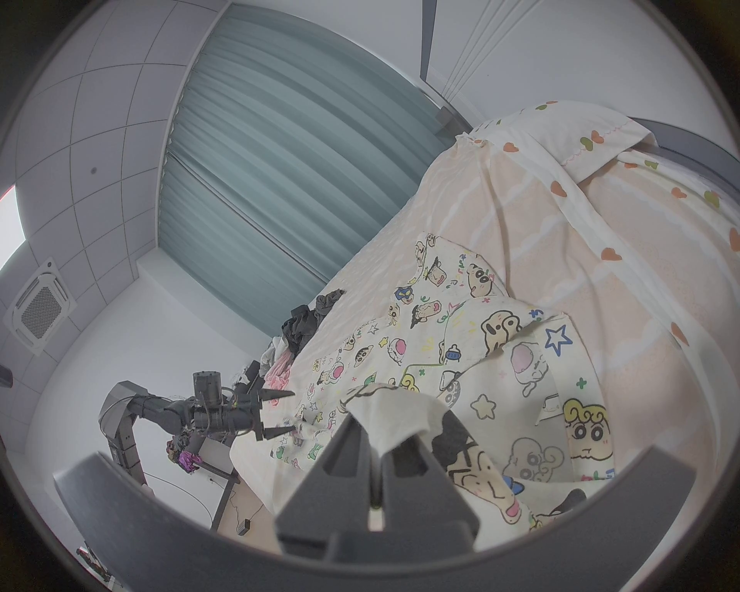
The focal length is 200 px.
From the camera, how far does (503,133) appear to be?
8.52 inches

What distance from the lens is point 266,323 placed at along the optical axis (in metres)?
2.595

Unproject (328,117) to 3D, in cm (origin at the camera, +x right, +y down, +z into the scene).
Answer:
(-29.0, -127.7, 111.0)

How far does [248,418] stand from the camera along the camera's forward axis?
12.47 inches

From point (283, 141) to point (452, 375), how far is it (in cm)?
182.3

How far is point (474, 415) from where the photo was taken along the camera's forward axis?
0.455 feet

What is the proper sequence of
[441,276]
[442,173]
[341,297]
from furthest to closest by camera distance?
[341,297], [442,173], [441,276]

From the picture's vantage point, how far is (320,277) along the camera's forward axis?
77.71 inches

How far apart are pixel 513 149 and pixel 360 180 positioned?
137.4 cm

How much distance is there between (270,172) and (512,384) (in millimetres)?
1924

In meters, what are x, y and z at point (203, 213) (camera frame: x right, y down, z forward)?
(-1.784, -0.888, 1.659)

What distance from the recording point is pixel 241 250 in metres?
1.906

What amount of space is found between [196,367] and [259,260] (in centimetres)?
169.2

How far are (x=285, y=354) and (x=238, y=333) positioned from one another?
2.149 m

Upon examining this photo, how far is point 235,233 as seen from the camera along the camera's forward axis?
1.776 m

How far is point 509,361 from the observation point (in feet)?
0.489

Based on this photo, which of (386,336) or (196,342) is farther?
(196,342)

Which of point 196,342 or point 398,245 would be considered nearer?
point 398,245

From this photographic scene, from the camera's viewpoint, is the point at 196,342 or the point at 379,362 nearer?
the point at 379,362

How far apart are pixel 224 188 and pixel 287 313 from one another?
5.101ft

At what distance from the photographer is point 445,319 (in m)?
0.261

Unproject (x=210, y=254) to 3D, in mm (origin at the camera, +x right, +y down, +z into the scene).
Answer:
(-1934, -503, 1994)

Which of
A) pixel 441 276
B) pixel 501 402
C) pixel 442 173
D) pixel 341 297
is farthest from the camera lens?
pixel 341 297
